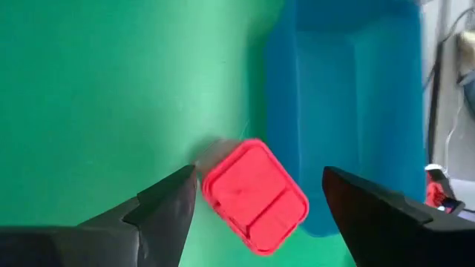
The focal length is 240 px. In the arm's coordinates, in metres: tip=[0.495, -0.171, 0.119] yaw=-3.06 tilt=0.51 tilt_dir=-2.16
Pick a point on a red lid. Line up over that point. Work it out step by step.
Red lid: pixel (254, 196)
Going straight down, the gripper lands at: (243, 169)
Offset right in the picture ≈ 0.008 m
Offset up in the picture ≈ -0.016 m
Picture right, in the arm's axes = (cos(yaw), sin(yaw)) = (cos(-3.06), sin(-3.06)) = (-0.997, -0.082)
Picture up, in the arm's axes = (-sin(yaw), cos(yaw)) = (0.082, -0.997)
Move = offset right · picture right + offset up · picture up = 0.008 · (-0.997, -0.082) + (-0.016) · (0.082, -0.997) = (-0.009, 0.015) m
Target = tip + move = (0.495, -0.171) + (-0.009, 0.015) = (0.486, -0.156) m
Length of the move = √((-0.009)² + 0.015²) = 0.017 m
Lined up before the move (within 0.02 m)? 0.017 < 0.02, so yes
